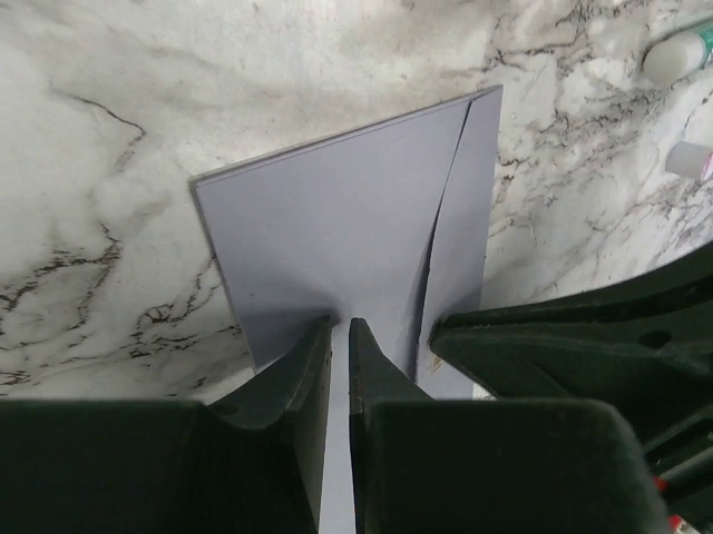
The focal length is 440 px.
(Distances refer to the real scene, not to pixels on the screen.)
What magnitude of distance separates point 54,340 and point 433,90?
125 mm

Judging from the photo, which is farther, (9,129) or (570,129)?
(570,129)

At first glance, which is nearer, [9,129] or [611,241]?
[9,129]

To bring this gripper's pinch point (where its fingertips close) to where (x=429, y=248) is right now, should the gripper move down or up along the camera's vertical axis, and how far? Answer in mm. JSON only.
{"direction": "up", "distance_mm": 28}

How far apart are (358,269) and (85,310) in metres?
0.081

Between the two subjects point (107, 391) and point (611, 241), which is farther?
point (611, 241)

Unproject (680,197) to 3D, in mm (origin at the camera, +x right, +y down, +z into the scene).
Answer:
(232, -54, 313)

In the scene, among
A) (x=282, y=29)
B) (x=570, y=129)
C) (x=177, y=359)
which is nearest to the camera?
(x=282, y=29)

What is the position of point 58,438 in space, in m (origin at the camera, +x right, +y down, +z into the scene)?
(-0.022, 0.012, 0.031)

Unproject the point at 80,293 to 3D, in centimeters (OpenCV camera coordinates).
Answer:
(-6.6, 0.5, 10.2)

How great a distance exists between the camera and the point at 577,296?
0.176 m

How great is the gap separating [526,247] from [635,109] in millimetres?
90

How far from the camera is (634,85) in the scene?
206 millimetres

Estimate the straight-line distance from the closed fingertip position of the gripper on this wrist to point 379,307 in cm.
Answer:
2.3

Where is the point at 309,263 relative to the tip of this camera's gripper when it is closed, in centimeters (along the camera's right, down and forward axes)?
(-0.9, -2.2, -1.2)

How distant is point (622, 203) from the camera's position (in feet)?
0.848

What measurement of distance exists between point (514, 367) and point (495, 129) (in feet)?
0.302

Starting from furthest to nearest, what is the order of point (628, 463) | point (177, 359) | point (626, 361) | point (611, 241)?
point (611, 241)
point (626, 361)
point (177, 359)
point (628, 463)

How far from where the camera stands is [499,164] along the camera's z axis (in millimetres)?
172

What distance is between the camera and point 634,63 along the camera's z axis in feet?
0.648

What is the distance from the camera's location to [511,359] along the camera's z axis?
17.1 centimetres

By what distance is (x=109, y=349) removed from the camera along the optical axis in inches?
4.41

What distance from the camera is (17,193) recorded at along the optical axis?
0.086 meters

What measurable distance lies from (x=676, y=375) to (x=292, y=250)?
5.07 inches

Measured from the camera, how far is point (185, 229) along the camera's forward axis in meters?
0.110

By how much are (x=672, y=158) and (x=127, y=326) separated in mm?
309

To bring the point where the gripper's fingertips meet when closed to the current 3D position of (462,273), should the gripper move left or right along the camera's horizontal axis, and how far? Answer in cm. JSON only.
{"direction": "right", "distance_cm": 5.1}
